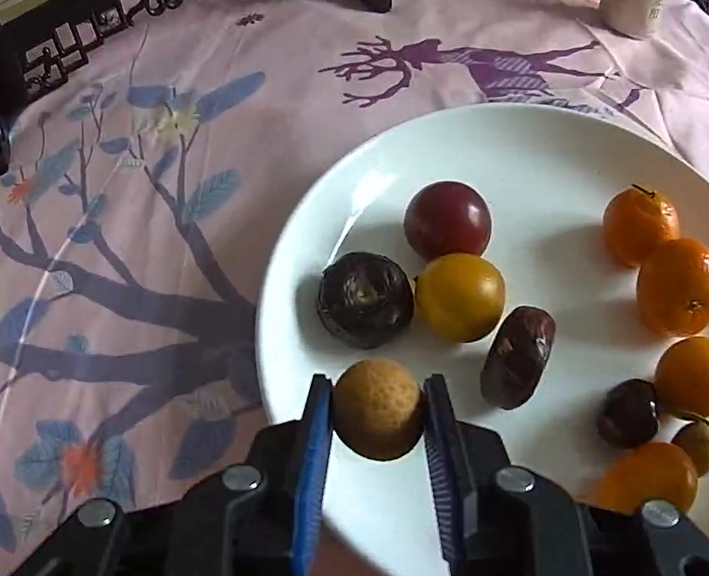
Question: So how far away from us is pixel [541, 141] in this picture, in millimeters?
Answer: It's about 248 millimeters away.

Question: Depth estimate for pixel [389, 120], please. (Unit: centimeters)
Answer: Somewhere near 28.7 centimeters.

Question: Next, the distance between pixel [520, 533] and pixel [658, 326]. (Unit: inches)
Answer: Straight line: 6.4 inches.

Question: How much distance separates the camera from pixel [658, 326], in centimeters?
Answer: Somewhere near 18.4 centimeters.

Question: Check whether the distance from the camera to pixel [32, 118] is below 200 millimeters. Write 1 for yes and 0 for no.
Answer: 0

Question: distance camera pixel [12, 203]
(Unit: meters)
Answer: The depth is 0.291 meters.

